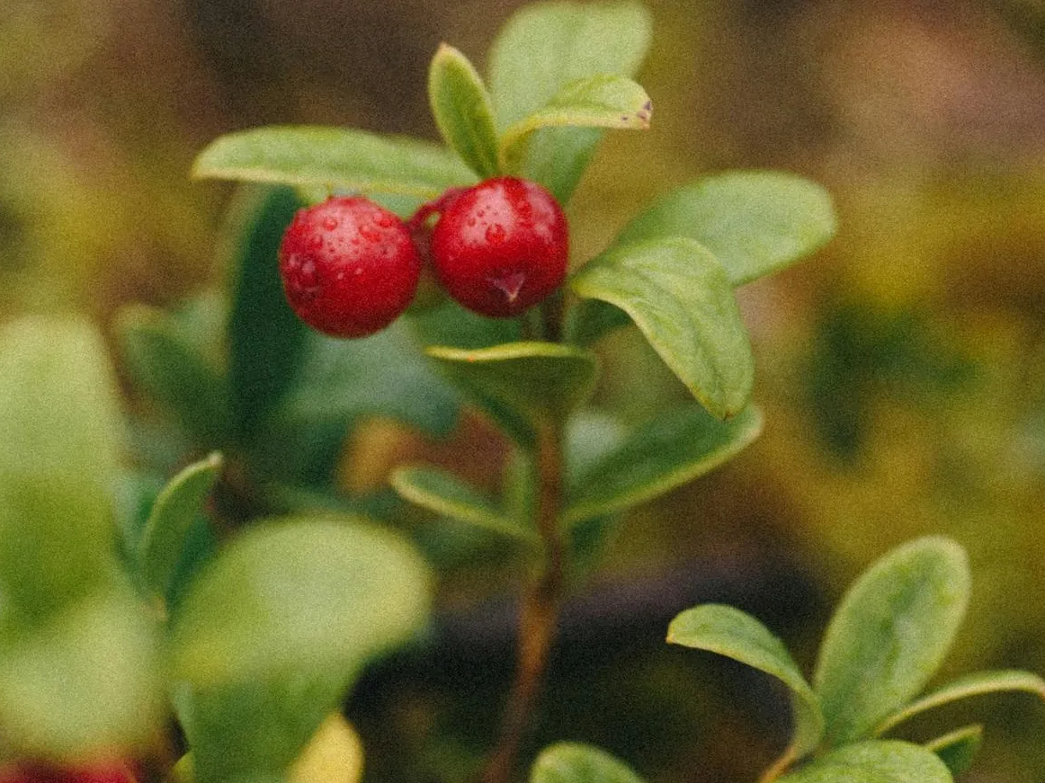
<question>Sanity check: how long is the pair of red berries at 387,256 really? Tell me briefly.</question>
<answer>The real-world length of the pair of red berries at 387,256 comes to approximately 0.016 meters.</answer>
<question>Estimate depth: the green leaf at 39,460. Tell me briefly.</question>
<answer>The estimated depth of the green leaf at 39,460 from the camera is 0.076 meters.</answer>
